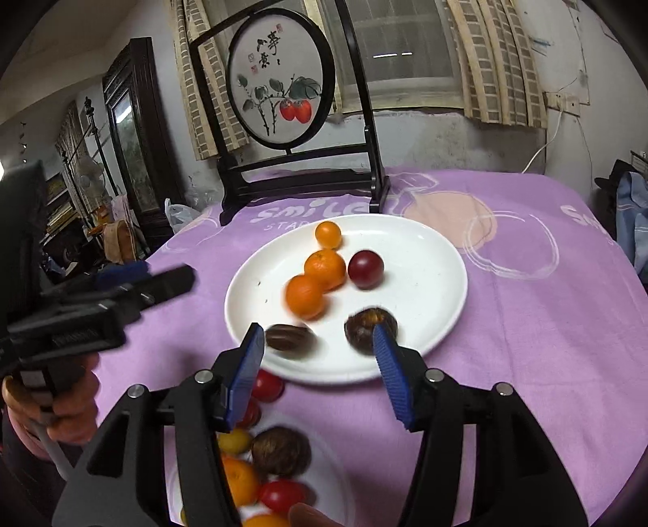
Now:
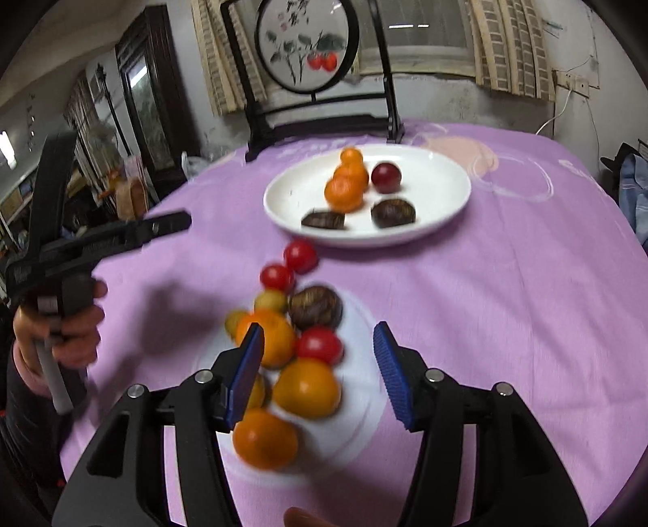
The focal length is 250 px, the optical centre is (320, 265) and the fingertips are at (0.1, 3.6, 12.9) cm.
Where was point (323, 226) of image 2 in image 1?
[290, 345]
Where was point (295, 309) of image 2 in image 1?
[257, 454]
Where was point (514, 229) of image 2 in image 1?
[515, 327]
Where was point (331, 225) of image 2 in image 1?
[298, 342]
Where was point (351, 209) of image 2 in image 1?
[323, 314]
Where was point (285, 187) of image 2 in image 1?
[251, 277]
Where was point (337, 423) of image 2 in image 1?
out of view
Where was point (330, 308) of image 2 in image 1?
[292, 459]
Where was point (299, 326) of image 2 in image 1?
[262, 471]
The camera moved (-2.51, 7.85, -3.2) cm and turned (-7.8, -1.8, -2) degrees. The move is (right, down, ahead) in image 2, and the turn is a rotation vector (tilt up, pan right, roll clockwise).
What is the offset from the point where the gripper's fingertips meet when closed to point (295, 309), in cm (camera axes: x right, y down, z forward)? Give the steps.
Match in image 1: (257, 454)
Lens distortion: too large to triangulate
Depth by eye ≈ 18.2 cm
Right of the camera = (x − centre x) × depth ÷ focal length = (295 − 320) × 18.2 ÷ 250 = -1.8 cm
Down from the camera = (y − centre y) × depth ÷ focal length = (309 − 265) × 18.2 ÷ 250 = 3.2 cm
Offset = (right, down, depth) − fingertips = (-1.8, 3.2, 18.2) − (0.1, 3.6, 12.9) = (-1.9, -0.4, 5.3) cm
Between the fingers? no
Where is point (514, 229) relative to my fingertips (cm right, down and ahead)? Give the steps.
Match in image 1: (515, 327)
Lens distortion: too large to triangulate
Depth by eye ≈ 20.6 cm
Right of the camera ≈ 20.8 cm
Down from the camera ≈ -3.8 cm
Offset = (right, down, depth) − fingertips = (20.8, -3.8, 20.6) − (0.1, 3.6, 12.9) = (20.7, -7.4, 7.7) cm
Between the fingers? no
